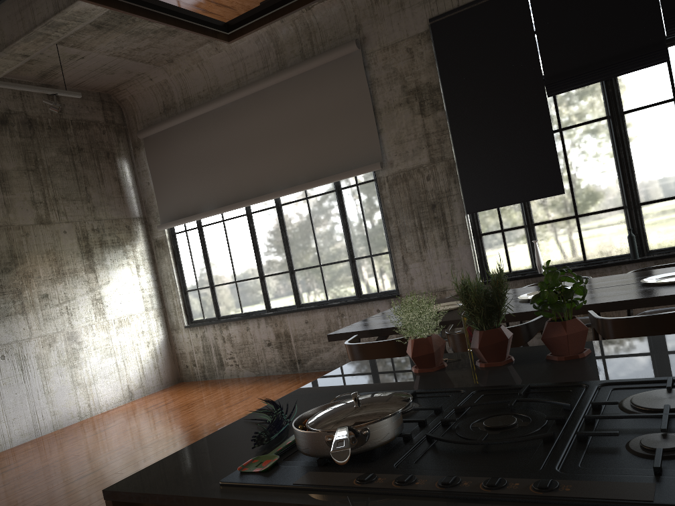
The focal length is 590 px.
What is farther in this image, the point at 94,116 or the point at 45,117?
the point at 94,116

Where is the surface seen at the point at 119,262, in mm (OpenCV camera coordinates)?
(-3682, 160, 10048)

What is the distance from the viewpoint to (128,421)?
825 cm

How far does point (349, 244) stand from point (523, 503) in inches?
304

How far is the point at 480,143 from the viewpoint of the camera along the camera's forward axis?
7.47m

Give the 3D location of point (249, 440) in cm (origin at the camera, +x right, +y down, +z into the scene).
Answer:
(-24, 52, 163)

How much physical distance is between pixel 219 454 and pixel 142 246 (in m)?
9.51

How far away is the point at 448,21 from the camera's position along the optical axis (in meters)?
7.53

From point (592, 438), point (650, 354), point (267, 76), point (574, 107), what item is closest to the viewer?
point (592, 438)

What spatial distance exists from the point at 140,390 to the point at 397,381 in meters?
8.89

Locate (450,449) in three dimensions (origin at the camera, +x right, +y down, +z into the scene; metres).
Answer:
(0.24, 0.42, 1.26)

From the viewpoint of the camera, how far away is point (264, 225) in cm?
947

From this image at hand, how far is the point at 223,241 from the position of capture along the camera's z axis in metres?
9.95

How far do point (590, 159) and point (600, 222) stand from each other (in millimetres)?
729

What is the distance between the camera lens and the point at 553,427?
1264mm

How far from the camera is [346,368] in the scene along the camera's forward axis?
7.78 ft

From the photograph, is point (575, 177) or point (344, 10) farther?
point (344, 10)

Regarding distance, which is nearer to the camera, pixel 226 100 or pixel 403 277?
pixel 403 277

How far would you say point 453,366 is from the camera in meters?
2.03

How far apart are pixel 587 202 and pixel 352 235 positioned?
10.5ft

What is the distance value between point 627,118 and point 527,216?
152 centimetres

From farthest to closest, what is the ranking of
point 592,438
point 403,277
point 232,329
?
point 232,329, point 403,277, point 592,438

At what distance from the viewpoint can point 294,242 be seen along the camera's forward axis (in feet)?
30.2
